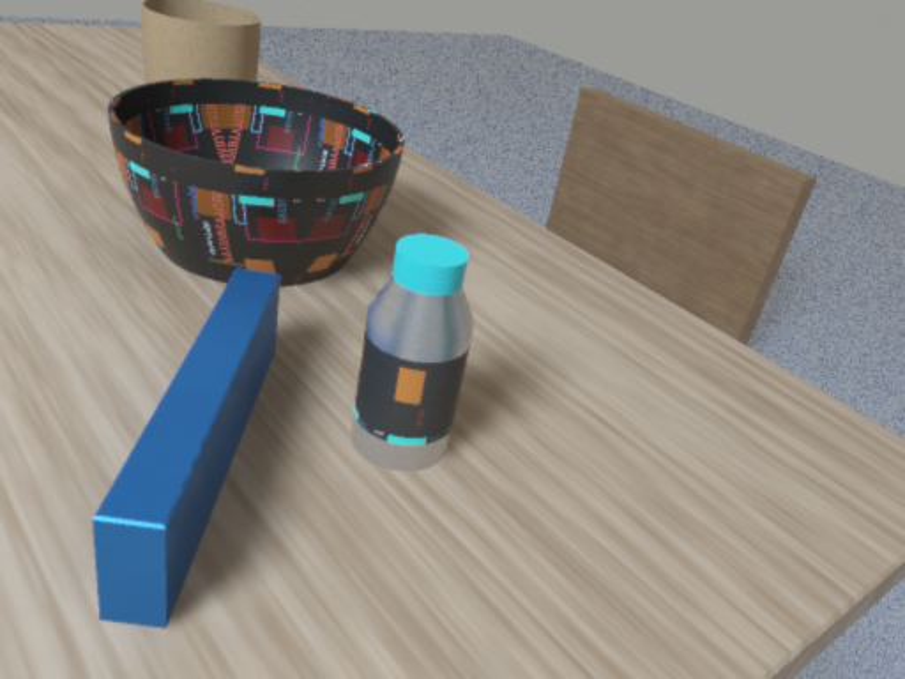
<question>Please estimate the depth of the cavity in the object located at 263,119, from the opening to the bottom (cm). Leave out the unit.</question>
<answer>7.9</answer>
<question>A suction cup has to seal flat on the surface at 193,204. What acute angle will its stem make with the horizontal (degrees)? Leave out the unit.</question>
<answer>13</answer>
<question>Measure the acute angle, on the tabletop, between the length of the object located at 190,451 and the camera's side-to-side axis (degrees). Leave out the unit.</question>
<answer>89</answer>
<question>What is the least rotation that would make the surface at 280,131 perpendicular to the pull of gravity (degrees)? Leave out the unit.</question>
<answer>76</answer>
